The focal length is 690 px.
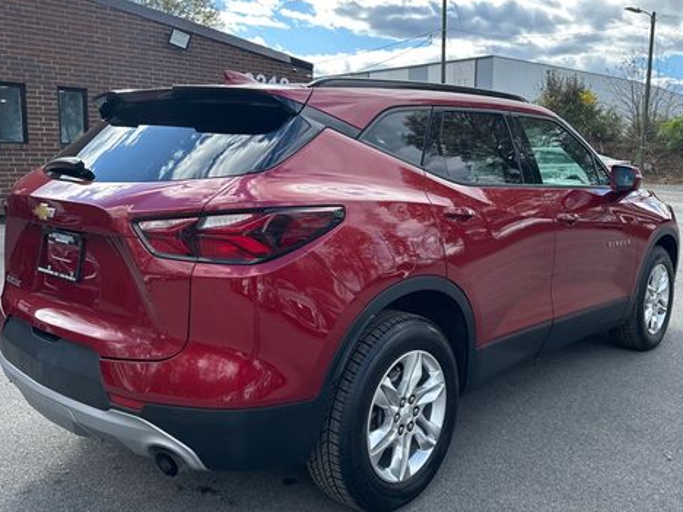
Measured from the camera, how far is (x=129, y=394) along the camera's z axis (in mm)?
2375

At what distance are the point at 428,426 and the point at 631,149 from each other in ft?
95.4

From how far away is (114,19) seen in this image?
14416mm

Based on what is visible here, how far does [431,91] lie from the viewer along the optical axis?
3294 millimetres

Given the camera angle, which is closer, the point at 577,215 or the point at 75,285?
the point at 75,285

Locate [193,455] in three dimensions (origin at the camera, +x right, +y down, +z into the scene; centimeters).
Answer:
(-50, 68, 236)

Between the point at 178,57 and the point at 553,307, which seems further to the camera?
the point at 178,57

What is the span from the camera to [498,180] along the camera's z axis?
3.34m

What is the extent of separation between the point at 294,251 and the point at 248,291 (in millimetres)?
210

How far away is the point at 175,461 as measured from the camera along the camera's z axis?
95.0 inches

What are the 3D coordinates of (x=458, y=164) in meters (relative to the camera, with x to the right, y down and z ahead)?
(0.54, -0.42, 3.16)

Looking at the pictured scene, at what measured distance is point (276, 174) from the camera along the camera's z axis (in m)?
2.41

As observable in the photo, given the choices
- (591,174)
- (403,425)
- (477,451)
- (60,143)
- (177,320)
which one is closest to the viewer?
(177,320)

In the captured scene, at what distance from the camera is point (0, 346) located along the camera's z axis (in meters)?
2.99

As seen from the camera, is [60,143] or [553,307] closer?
[553,307]

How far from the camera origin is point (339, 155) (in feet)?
8.66

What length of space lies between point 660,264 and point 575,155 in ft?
4.33

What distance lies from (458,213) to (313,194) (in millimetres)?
835

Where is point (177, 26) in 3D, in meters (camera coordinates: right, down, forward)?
(-3.62, -5.07, 15.22)

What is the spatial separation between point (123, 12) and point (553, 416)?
13.6 m

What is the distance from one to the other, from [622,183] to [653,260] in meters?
0.85

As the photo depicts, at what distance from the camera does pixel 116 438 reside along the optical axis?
2457 mm

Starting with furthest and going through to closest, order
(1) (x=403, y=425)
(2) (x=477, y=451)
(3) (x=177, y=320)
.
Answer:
1. (2) (x=477, y=451)
2. (1) (x=403, y=425)
3. (3) (x=177, y=320)
